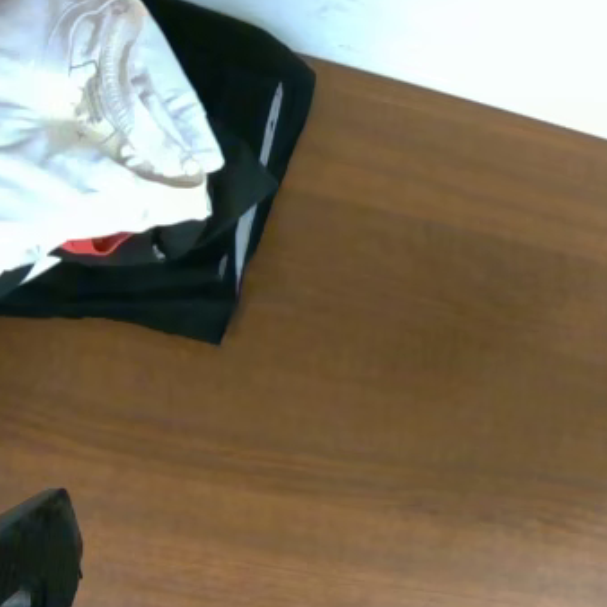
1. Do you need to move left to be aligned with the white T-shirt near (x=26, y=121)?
yep
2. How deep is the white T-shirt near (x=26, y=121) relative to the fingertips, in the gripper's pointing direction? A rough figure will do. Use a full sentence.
For the fingertips to be even with the white T-shirt near (x=26, y=121), the arm must advance 14in.
